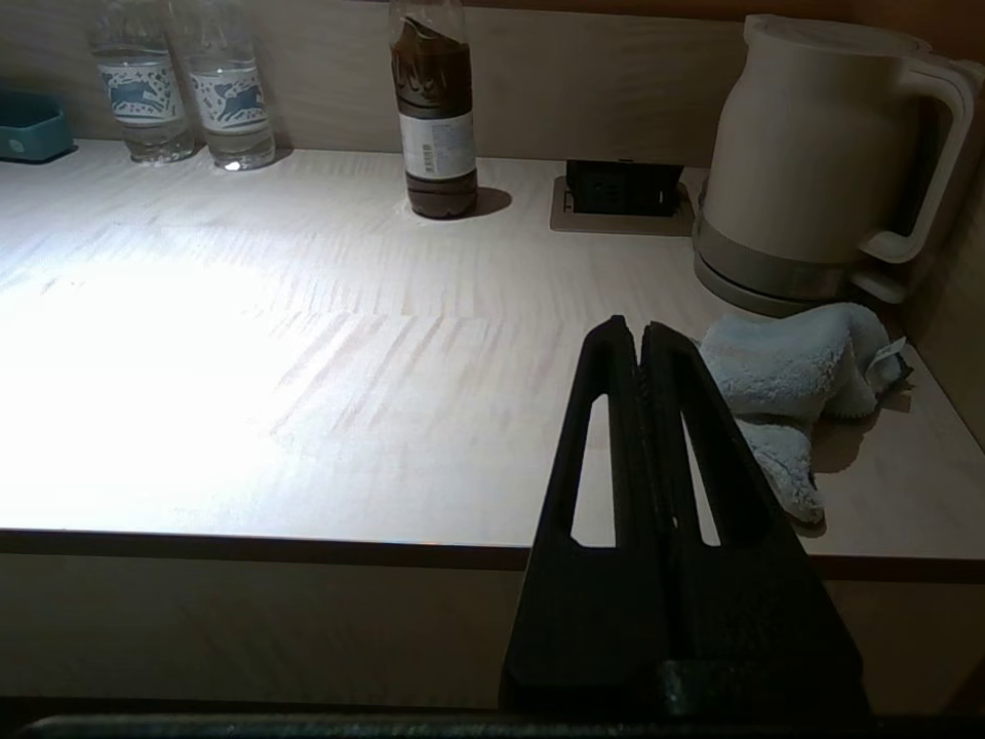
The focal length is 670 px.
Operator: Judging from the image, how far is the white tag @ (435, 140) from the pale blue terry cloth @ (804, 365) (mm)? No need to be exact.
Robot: 375 mm.
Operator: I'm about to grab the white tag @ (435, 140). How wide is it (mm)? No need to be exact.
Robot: 60 mm.
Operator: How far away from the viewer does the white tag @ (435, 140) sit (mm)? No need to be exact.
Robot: 560 mm.
